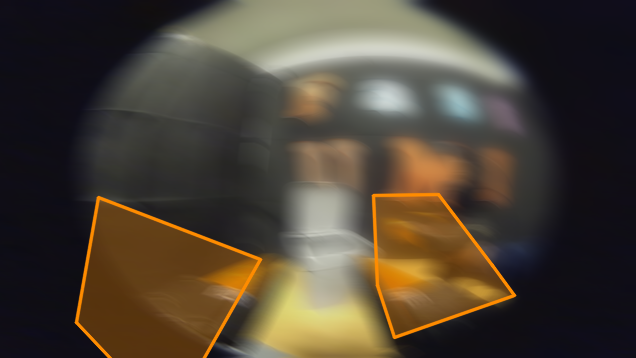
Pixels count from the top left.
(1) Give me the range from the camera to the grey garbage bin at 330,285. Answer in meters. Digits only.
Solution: 0.375
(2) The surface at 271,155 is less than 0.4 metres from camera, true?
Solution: no
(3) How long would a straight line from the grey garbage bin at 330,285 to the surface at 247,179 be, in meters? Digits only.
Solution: 0.824
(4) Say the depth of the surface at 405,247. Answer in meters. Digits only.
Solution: 0.714
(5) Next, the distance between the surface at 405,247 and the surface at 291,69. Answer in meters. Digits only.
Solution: 1.657
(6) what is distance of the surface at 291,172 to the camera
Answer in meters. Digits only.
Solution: 0.940
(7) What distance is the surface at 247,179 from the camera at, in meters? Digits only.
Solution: 0.935
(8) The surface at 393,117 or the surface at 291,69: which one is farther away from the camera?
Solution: surface at 291,69
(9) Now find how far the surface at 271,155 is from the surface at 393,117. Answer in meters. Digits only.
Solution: 0.752
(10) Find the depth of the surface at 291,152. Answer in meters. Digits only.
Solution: 0.938
